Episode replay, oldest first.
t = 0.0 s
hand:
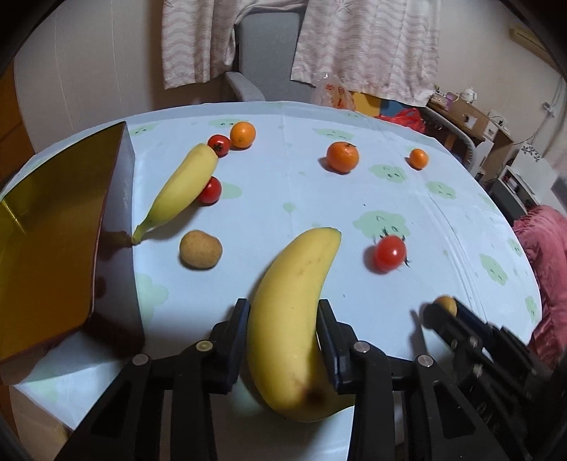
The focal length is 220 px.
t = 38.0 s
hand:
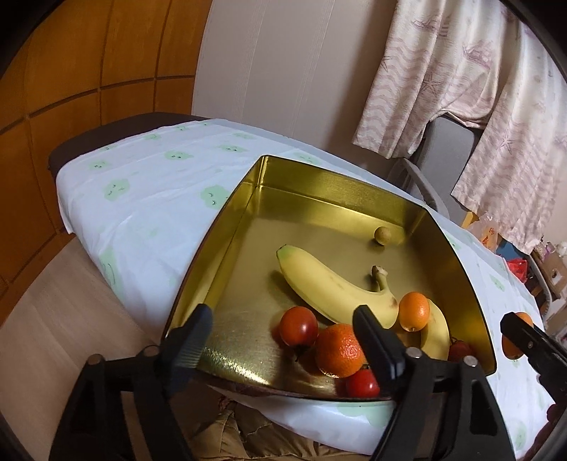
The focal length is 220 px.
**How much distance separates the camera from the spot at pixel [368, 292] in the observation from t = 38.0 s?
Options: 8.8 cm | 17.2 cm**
17.2 cm

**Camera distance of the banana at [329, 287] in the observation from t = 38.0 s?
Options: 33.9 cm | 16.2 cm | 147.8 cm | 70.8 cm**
16.2 cm

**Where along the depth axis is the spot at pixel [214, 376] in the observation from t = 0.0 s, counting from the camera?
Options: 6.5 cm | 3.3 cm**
6.5 cm

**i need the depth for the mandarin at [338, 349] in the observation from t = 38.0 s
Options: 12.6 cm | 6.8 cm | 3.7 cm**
12.6 cm

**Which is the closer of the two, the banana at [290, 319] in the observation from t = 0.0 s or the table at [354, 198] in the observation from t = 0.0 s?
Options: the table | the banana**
the banana

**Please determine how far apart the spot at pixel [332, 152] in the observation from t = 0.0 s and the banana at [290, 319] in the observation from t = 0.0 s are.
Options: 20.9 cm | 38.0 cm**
20.9 cm

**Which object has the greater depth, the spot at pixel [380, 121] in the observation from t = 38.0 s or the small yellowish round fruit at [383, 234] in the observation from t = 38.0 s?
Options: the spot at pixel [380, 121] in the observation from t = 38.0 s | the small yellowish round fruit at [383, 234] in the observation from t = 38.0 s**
the spot at pixel [380, 121] in the observation from t = 38.0 s

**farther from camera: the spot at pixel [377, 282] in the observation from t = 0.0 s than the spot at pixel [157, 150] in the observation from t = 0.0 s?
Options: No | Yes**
No

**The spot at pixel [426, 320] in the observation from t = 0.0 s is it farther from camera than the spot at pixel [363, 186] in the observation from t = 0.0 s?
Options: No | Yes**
No

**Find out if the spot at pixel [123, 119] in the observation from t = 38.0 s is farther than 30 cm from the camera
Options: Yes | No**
Yes

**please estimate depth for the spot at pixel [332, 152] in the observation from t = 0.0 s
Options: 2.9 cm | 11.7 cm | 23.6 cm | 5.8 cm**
23.6 cm

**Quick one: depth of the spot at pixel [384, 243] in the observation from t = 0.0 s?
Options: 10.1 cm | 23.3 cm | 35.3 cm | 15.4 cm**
15.4 cm

